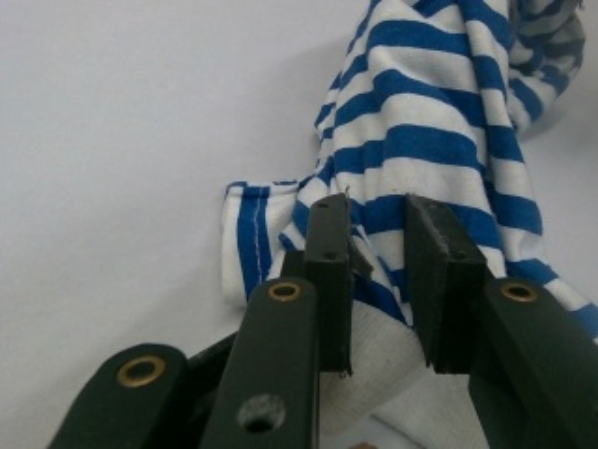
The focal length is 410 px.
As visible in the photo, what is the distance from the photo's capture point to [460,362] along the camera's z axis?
0.076 m

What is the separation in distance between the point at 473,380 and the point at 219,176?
4.24 inches

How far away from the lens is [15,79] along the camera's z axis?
0.165m

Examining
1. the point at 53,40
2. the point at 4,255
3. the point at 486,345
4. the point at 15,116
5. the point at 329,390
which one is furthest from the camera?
the point at 53,40

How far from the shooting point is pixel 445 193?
0.326 ft

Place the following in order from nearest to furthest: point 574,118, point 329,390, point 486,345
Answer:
point 486,345 → point 329,390 → point 574,118

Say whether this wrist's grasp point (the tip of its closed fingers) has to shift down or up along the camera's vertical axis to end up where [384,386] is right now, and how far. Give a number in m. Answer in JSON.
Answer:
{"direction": "down", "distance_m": 0.034}

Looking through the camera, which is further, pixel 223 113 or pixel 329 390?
pixel 223 113

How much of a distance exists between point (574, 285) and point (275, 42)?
17.6 cm

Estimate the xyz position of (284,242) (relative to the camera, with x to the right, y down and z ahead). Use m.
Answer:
(-0.004, 0.005, 0.117)

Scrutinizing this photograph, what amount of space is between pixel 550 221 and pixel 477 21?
0.086 meters

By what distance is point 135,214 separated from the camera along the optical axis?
135 millimetres

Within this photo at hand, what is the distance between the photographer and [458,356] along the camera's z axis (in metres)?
0.076

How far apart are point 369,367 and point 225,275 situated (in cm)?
5.5

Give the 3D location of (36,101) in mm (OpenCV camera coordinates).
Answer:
(-97, -46, 159)

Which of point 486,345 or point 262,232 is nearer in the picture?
point 486,345

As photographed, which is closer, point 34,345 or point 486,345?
point 486,345

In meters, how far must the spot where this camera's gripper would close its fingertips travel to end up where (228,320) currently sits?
0.047

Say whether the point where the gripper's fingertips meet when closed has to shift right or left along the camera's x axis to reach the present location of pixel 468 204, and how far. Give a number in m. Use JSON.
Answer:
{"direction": "right", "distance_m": 0.022}

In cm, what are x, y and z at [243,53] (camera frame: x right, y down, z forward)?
(-2.6, -8.3, 19.8)

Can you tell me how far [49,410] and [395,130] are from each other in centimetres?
10.8

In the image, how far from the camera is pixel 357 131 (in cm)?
12.6

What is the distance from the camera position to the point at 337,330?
0.077 meters

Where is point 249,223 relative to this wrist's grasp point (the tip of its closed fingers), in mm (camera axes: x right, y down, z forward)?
(-35, -2, 22)

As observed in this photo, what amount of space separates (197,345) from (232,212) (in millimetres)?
45

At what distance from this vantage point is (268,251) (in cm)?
11.8

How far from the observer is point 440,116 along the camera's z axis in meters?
0.106
